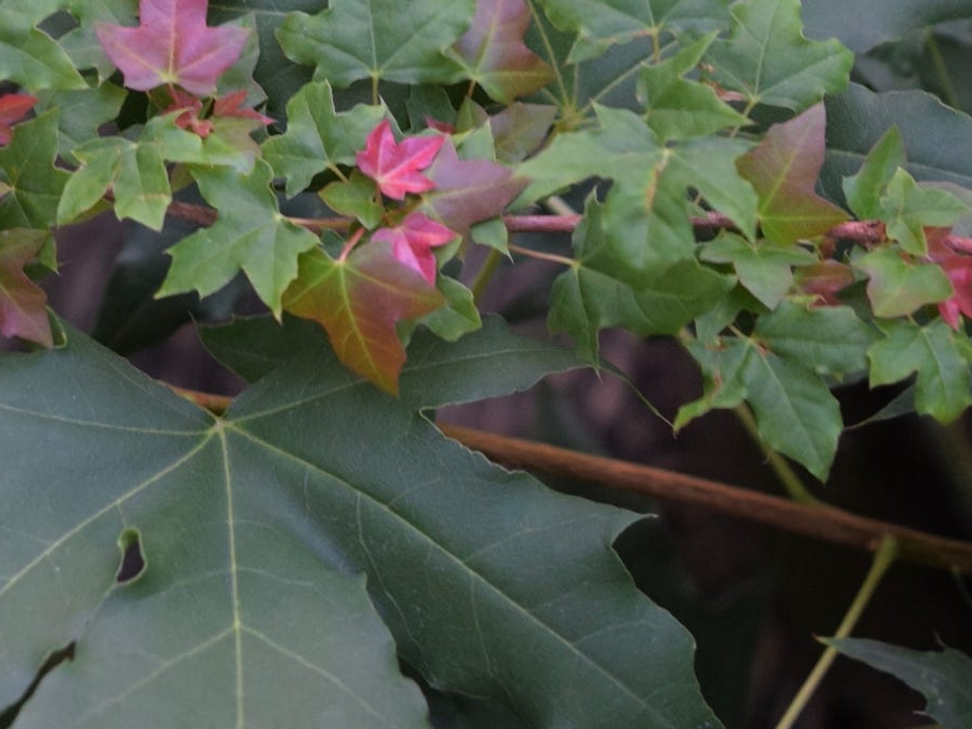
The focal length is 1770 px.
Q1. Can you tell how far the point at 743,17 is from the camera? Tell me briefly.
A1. The camera is 0.363 m from the point at 743,17.

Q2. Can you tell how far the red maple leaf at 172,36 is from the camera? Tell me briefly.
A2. The camera is 0.371 m from the red maple leaf at 172,36.

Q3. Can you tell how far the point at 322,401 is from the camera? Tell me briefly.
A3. The camera is 0.396 m from the point at 322,401.

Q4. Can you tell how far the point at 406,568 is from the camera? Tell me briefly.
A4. The camera is 0.382 m from the point at 406,568.

